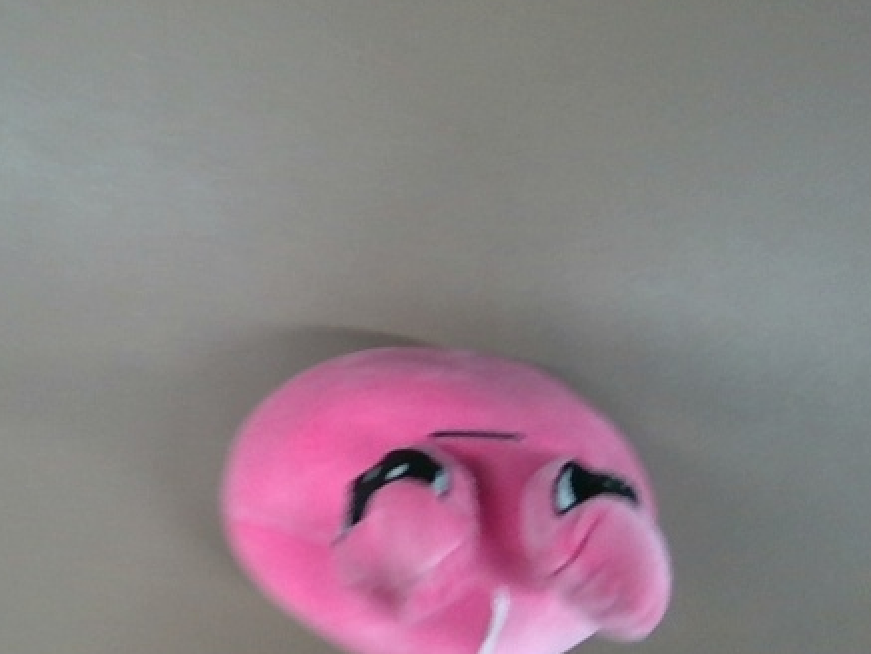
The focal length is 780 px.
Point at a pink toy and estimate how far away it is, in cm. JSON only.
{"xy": [427, 501], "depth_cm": 24.1}
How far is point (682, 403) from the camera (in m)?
0.412
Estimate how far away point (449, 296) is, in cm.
39.8
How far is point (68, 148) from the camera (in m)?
0.379
